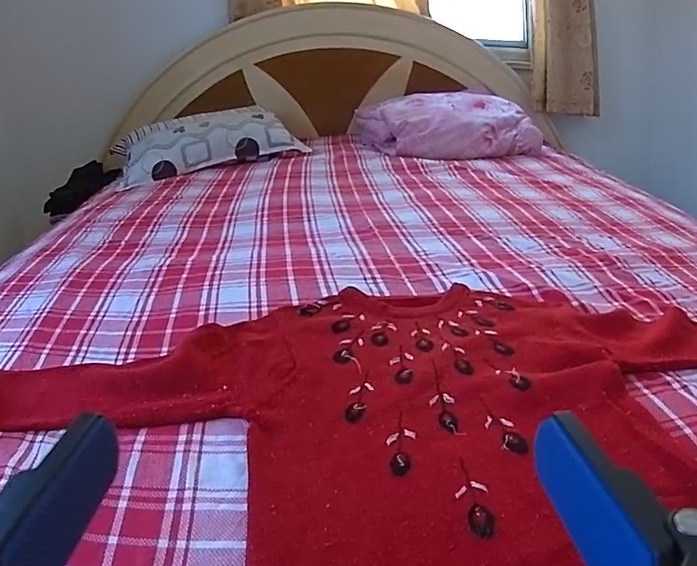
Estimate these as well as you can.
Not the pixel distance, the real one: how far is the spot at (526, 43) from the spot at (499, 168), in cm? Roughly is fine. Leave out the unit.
93
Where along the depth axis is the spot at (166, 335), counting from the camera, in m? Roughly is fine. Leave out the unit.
0.60
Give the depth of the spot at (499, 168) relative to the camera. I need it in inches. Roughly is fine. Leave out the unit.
56
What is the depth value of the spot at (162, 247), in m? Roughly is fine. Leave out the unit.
0.91
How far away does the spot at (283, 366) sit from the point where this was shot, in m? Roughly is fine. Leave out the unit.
0.52
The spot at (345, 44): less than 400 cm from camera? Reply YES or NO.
YES
